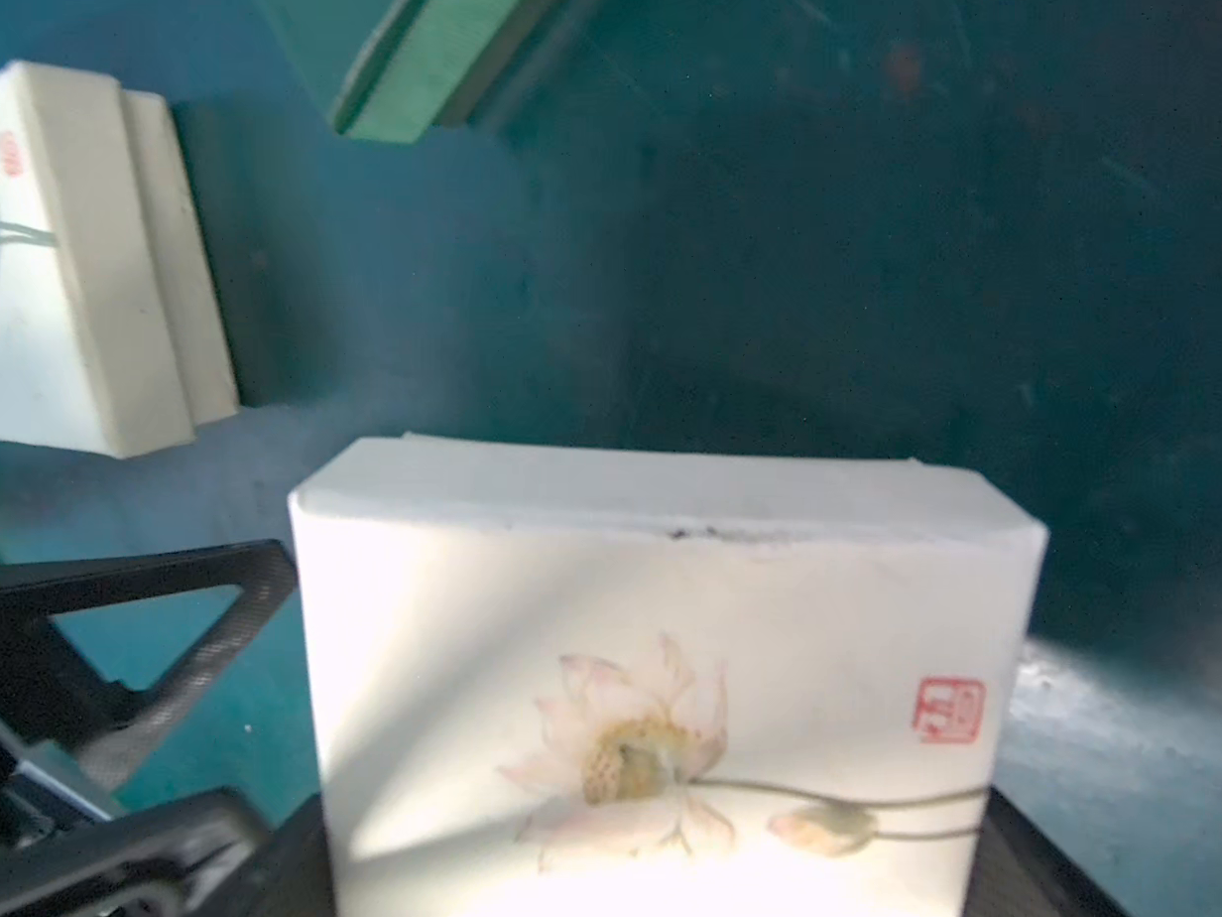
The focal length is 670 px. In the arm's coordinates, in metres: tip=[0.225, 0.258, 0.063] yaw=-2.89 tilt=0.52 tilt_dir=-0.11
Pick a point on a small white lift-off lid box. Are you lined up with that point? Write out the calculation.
Small white lift-off lid box: at (630, 648)
Spot straight below the gripper: (634, 850)
Offset right in the picture ≈ 0.003 m
Offset up in the picture ≈ 0.034 m
Picture right, in the arm's axes = (cos(yaw), sin(yaw)) = (cos(-2.89), sin(-2.89)) = (-0.969, -0.249)
Picture up, in the arm's axes = (-sin(yaw), cos(yaw)) = (0.249, -0.969)
Move = offset right · picture right + offset up · picture up = 0.003 · (-0.969, -0.249) + 0.034 · (0.249, -0.969) = (0.006, -0.034) m
Goal = tip + move = (0.225, 0.258) + (0.006, -0.034) = (0.231, 0.224) m
Distance to move = √(0.006² + (-0.034)²) = 0.035 m
Lined up (within 0.02 m)? 0.035 ≥ 0.02, so no
